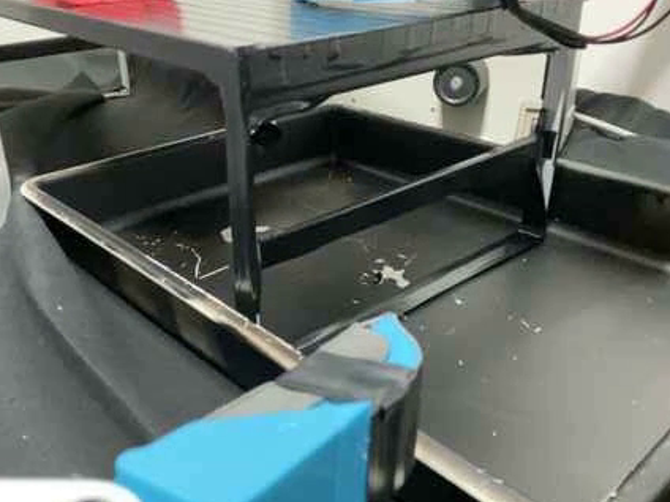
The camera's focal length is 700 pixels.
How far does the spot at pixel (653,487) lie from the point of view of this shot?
21.5 centimetres
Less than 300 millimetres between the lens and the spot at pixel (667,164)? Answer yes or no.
No
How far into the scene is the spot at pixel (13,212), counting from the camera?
42.3 centimetres
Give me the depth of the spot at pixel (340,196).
53.9 centimetres
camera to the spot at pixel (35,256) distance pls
37.4 centimetres
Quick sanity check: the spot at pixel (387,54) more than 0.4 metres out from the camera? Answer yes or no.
No
